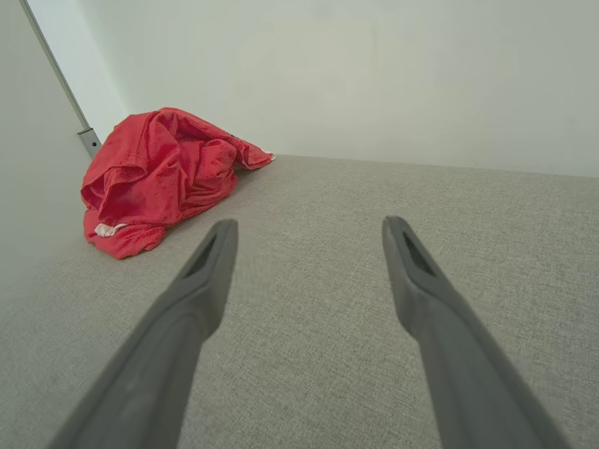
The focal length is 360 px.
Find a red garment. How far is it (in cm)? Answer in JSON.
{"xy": [161, 175], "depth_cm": 37.3}
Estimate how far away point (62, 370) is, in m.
0.275
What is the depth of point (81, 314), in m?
0.323
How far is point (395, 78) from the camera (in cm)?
57.9
